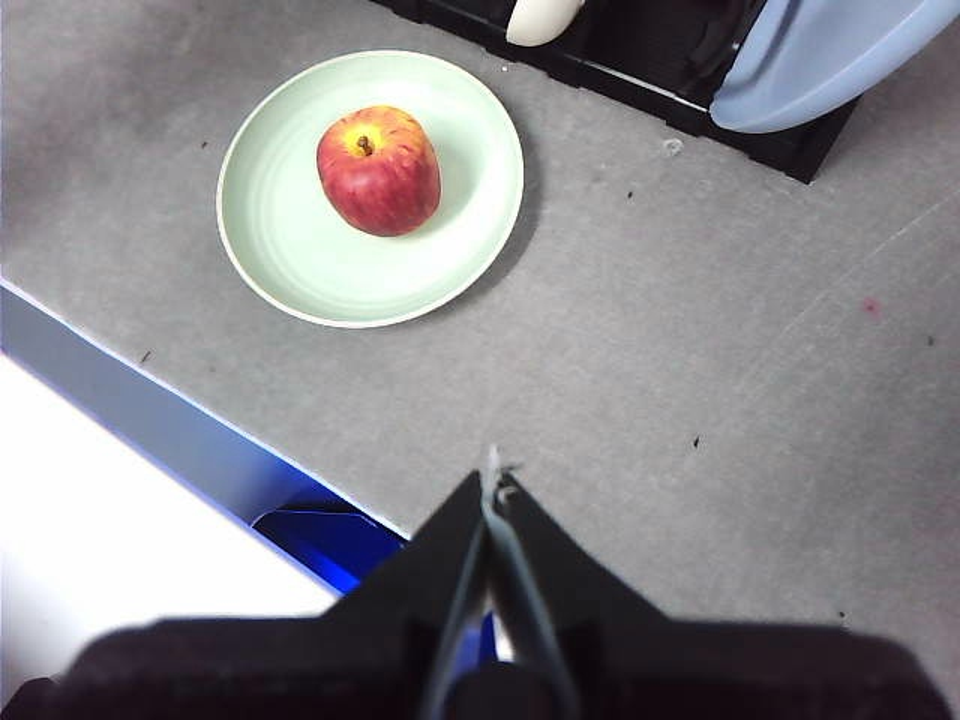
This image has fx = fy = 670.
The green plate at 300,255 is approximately 19.7 centimeters in width.
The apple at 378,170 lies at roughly 37.9 centimeters from the camera.
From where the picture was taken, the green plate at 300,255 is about 44.1 centimeters away.
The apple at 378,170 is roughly 6.8 centimeters across.
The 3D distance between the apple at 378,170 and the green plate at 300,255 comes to 9.5 centimeters.
